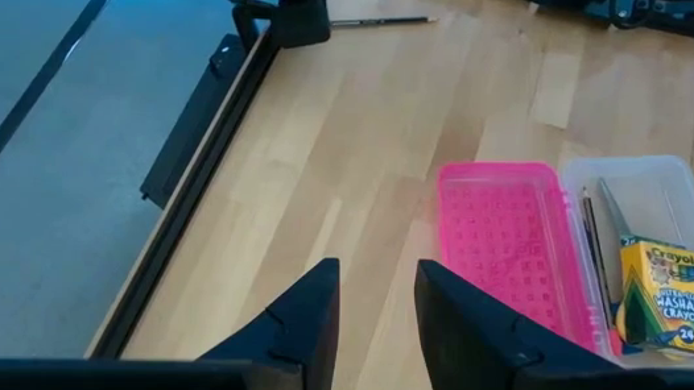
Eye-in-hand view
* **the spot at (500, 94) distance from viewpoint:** 55 centimetres.
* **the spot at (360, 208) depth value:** 49 centimetres.
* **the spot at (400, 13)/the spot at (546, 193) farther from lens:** The spot at (400, 13).
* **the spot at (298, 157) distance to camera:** 52 centimetres.
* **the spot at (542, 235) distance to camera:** 47 centimetres.
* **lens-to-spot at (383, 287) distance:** 45 centimetres.
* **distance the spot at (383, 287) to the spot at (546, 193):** 21 centimetres.
